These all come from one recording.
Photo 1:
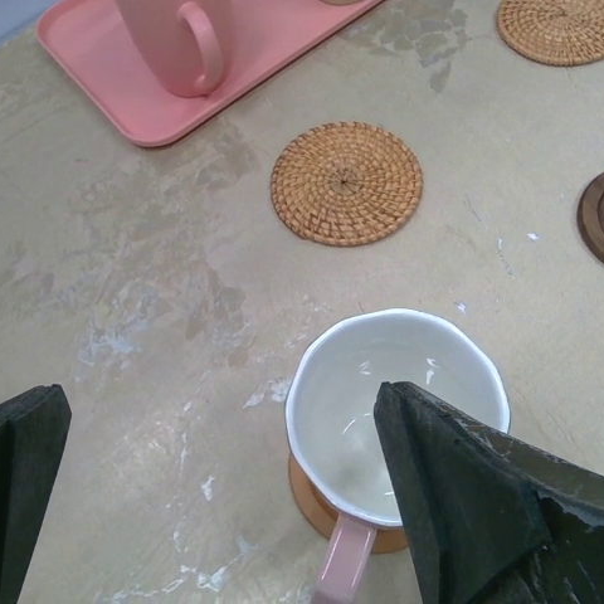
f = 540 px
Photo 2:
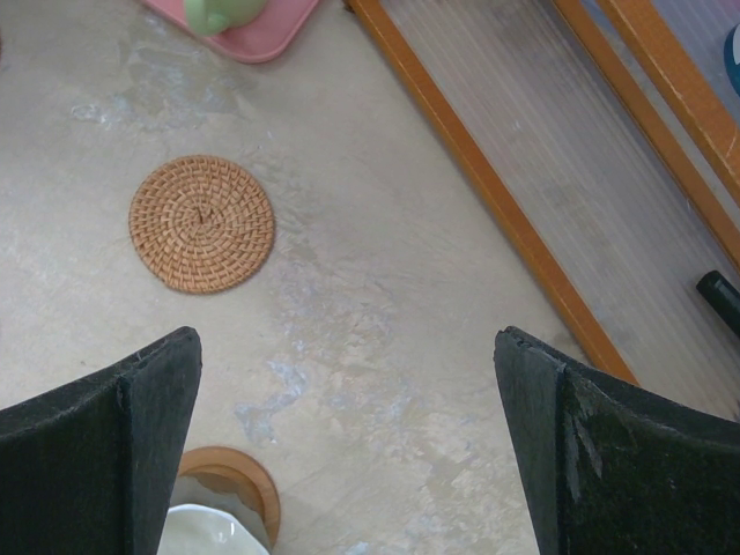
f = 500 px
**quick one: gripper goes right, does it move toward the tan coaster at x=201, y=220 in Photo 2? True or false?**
false

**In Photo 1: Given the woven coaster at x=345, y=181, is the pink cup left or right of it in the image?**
left

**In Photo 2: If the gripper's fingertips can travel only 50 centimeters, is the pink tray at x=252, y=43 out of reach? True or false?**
false

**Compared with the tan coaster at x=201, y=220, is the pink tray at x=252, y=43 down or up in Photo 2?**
up

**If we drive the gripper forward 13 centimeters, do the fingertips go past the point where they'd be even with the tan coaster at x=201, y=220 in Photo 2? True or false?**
false

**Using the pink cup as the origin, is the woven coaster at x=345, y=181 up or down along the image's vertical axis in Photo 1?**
down

